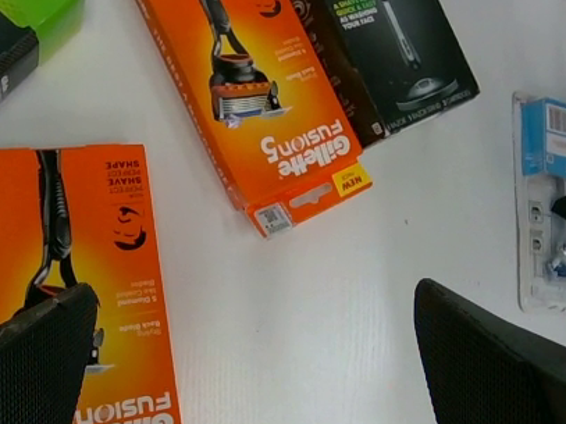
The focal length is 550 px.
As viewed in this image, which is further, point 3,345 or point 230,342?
point 230,342

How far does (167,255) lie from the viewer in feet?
1.12

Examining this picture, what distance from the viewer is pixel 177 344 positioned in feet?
1.10

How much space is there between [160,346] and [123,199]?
88 mm

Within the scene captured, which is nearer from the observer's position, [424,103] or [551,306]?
[424,103]

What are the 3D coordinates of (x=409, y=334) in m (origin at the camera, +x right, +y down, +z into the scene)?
(0.094, 0.091, 0.409)

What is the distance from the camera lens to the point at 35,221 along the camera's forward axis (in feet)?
0.95

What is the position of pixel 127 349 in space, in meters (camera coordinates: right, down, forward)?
(-0.087, 0.077, 0.299)

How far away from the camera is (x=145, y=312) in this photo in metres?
0.31

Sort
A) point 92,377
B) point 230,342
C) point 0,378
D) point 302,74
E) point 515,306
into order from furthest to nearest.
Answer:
1. point 515,306
2. point 302,74
3. point 230,342
4. point 92,377
5. point 0,378

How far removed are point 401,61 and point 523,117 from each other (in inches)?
6.90

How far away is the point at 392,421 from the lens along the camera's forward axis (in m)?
0.39

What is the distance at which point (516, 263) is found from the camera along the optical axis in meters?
0.47

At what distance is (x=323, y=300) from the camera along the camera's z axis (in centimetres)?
38.3

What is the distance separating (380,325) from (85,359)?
0.29 m

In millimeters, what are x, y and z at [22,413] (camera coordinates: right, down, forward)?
(-50, 38, 100)

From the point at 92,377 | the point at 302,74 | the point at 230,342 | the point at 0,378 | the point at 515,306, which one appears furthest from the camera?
the point at 515,306

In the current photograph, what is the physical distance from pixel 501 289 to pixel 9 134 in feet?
1.26

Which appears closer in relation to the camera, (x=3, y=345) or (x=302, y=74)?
(x=3, y=345)

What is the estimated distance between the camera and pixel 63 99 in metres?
0.33

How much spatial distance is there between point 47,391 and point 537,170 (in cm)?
45.8

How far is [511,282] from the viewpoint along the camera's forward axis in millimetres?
460

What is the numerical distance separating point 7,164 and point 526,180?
0.41 metres
